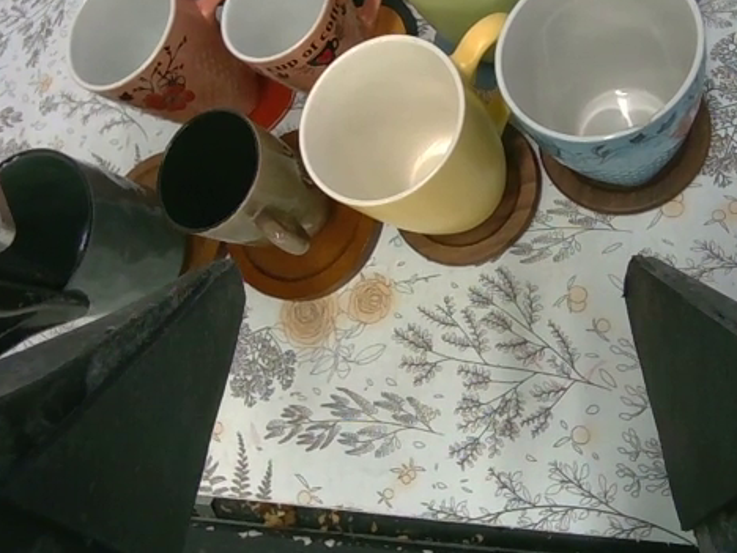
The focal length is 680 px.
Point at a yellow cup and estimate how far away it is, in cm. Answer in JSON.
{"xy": [399, 126], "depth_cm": 36.6}
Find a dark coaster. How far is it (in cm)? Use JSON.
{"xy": [293, 276], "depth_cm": 41.0}
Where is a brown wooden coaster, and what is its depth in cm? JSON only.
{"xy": [470, 248], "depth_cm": 37.7}
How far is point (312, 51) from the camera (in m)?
0.36
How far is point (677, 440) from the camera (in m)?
0.12
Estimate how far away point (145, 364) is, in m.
0.10
